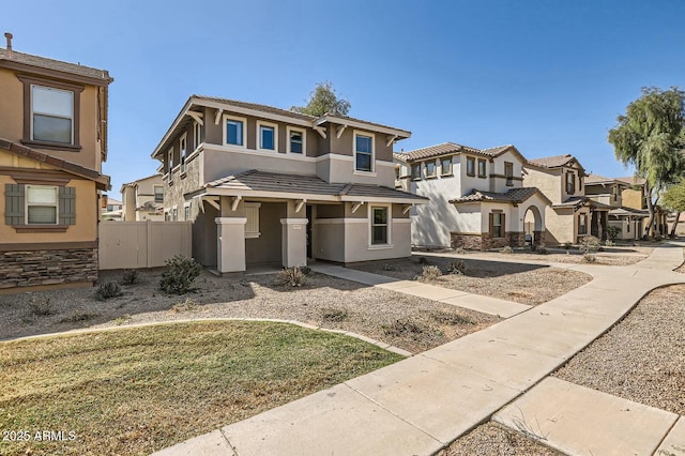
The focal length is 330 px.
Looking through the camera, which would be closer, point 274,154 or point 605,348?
point 605,348

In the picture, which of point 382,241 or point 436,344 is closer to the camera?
point 436,344

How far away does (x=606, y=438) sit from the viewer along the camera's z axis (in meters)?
3.12

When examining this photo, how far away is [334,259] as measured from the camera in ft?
47.7

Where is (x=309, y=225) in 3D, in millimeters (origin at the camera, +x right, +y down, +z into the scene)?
(-1587, -130, 16156)

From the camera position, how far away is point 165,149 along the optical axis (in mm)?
18344

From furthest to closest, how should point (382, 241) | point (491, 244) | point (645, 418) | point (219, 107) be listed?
point (491, 244) > point (382, 241) > point (219, 107) > point (645, 418)

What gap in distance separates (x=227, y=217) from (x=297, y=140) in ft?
16.4

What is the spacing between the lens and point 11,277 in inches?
336

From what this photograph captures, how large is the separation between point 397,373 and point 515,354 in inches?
78.8

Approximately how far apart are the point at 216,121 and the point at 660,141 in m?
35.6

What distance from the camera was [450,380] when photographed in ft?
13.9

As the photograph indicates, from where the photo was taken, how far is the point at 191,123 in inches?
543

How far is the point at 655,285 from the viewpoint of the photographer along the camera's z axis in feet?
34.1

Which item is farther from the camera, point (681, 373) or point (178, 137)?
point (178, 137)

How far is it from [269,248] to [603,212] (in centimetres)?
3218

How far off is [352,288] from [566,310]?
5.35m

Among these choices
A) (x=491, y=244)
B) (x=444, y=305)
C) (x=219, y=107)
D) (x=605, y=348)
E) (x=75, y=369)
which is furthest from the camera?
(x=491, y=244)

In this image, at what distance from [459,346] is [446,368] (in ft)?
3.12

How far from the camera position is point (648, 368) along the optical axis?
15.2 feet

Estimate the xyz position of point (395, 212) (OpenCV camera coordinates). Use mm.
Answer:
(2513, -736, 15758)

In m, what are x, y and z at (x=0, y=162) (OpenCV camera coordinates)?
(-8.75, -1.68, 8.50)

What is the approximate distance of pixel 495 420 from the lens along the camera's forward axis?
11.2ft
